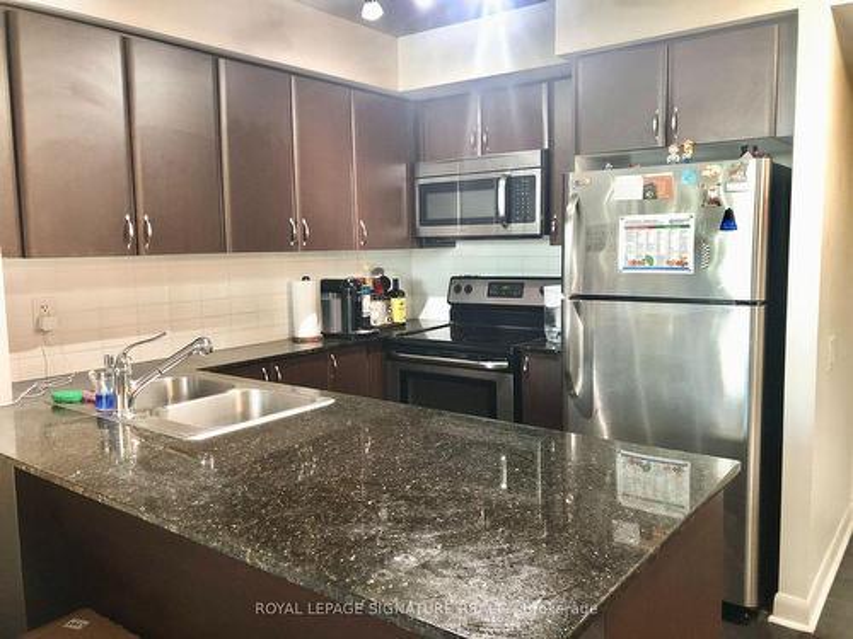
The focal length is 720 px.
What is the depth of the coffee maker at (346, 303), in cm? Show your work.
Edges: (346, 277), (346, 335)
Physical size: about 29.7 cm
Size in the image = 335 - 277 = 58 px
Depth = focal length * physical size / size in the image = 720 * 29.7 / 58 = 368.7 cm
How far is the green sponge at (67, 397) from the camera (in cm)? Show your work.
Edges: (51, 396), (83, 396)
Physical size: about 9.9 cm
Size in the image = 83 - 51 = 32 px
Depth = focal length * physical size / size in the image = 720 * 9.9 / 32 = 222.8 cm
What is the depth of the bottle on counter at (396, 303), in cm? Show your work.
Edges: (396, 277), (398, 324)
Physical size: about 26.6 cm
Size in the image = sqrt((398 - 396)^2 + (324 - 277)^2) = 47 px
Depth = focal length * physical size / size in the image = 720 * 26.6 / 47 = 407.5 cm
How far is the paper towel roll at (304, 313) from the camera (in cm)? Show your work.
Edges: (303, 276), (307, 341)
Physical size: about 33.1 cm
Size in the image = sqrt((307 - 303)^2 + (341 - 276)^2) = 65 px
Depth = focal length * physical size / size in the image = 720 * 33.1 / 65 = 366.6 cm
